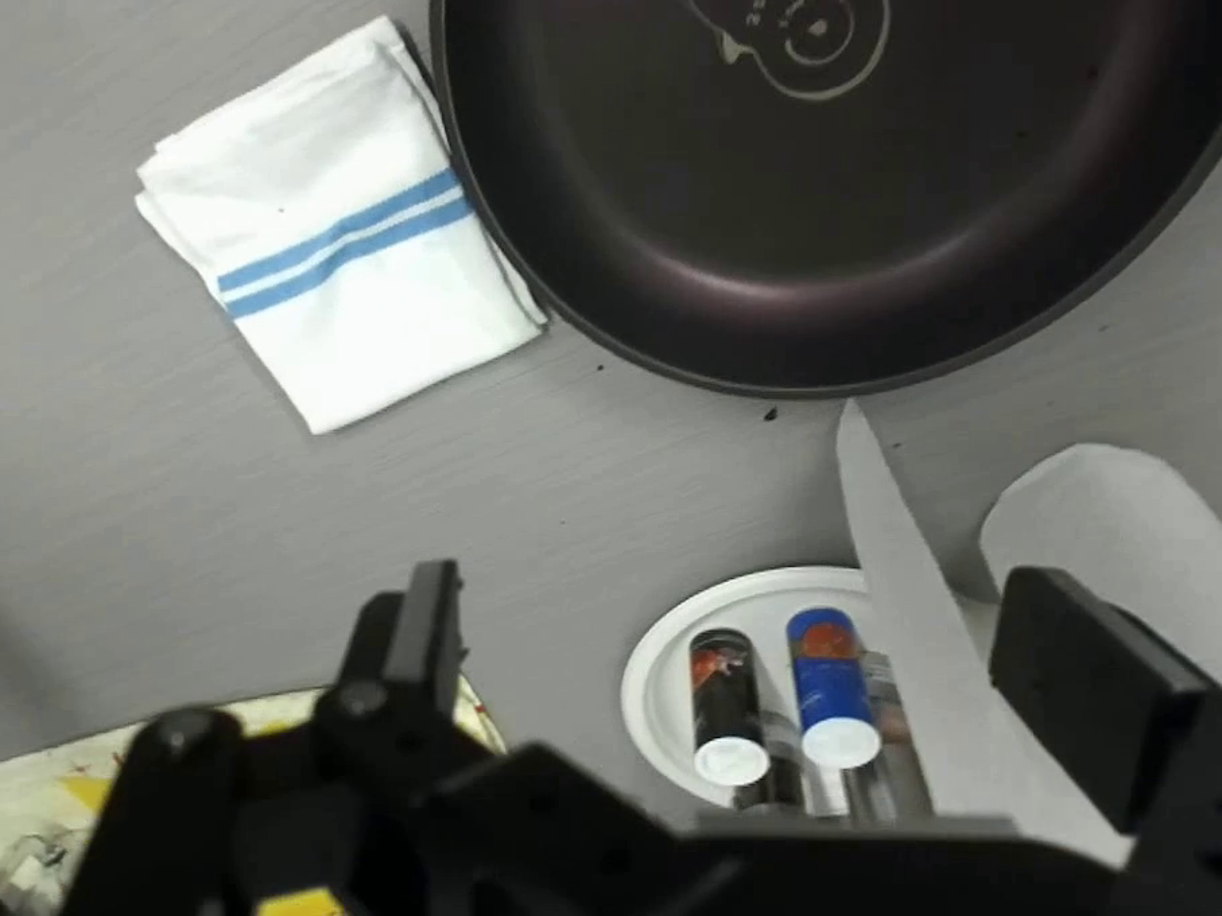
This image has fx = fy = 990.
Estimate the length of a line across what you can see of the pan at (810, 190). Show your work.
Actual span ≈ 28.4 cm
Opposite edges: (469, 198), (1187, 198)
Apparent span = 1187 - 469 = 718 px
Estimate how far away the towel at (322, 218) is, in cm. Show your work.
Actual span ≈ 16.2 cm
Opposite edges: (252, 91), (417, 389)
Apparent span = √((417 - 252)² + (389 - 91)²) = 341 px
Depth = focal length × actual span / apparent span = 990 × 16.2 / 341 = 47.0 cm
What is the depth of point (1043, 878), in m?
0.092
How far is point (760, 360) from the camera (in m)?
0.463
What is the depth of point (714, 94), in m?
0.432
